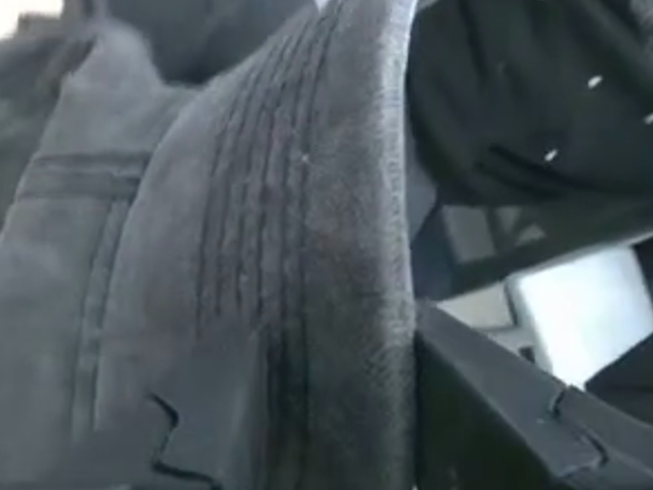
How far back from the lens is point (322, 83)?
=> 10.3 cm.
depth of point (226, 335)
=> 9.2 cm.
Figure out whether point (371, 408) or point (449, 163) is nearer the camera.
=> Point (371, 408).
